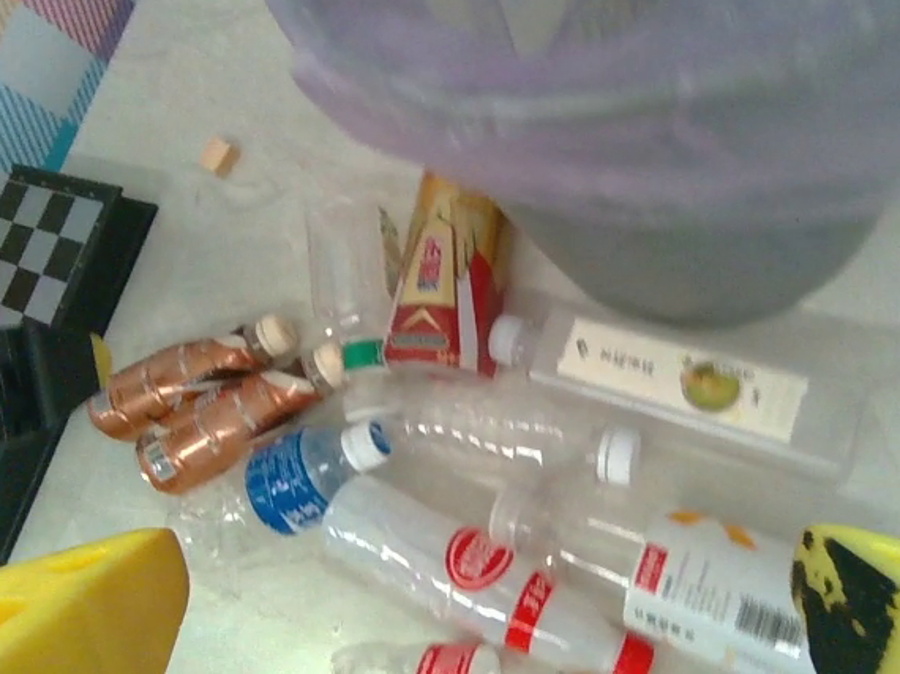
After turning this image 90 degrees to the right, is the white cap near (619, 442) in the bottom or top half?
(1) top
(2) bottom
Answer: 2
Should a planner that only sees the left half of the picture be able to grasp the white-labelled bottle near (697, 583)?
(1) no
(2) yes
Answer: 1
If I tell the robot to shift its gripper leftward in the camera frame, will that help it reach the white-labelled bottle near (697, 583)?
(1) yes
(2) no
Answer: 2
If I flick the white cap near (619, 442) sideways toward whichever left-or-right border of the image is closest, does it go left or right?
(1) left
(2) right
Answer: 2
